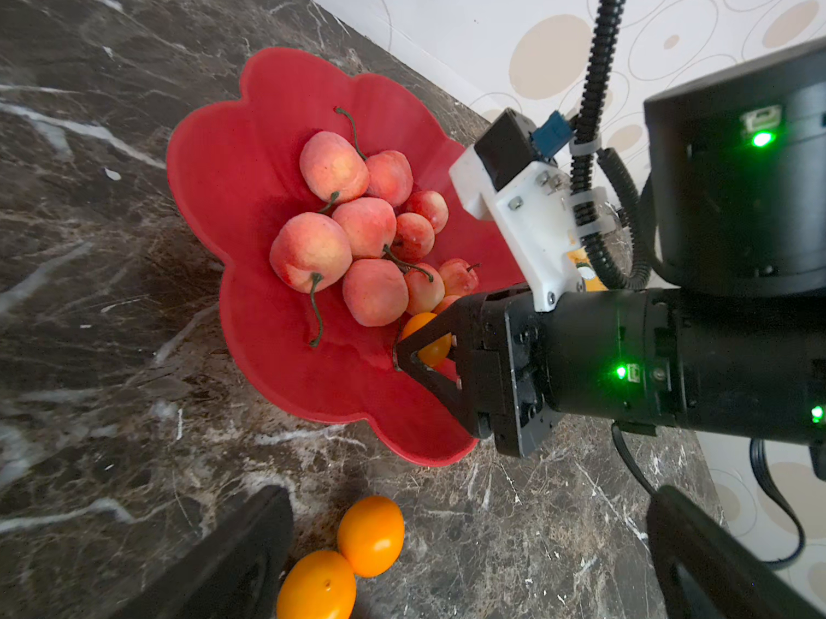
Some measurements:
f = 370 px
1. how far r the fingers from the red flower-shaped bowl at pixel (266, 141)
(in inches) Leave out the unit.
8.3
